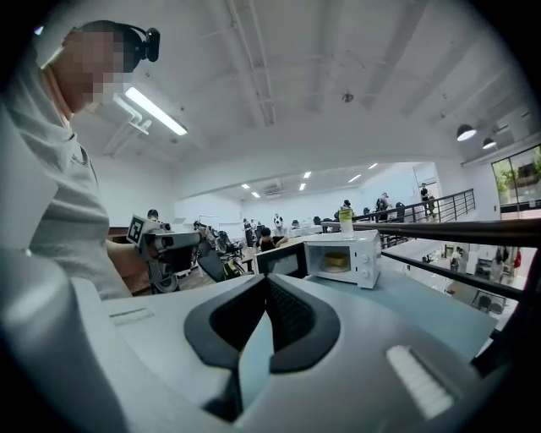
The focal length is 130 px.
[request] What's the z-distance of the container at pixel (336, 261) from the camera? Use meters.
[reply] 0.800 m
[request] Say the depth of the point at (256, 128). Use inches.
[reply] 113.1 in
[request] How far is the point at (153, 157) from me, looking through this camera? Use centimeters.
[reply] 257.3 cm
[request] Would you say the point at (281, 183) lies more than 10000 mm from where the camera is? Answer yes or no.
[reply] no
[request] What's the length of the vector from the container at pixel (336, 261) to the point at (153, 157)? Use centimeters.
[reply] 428.8 cm
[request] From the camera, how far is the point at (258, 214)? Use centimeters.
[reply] 574.8 cm
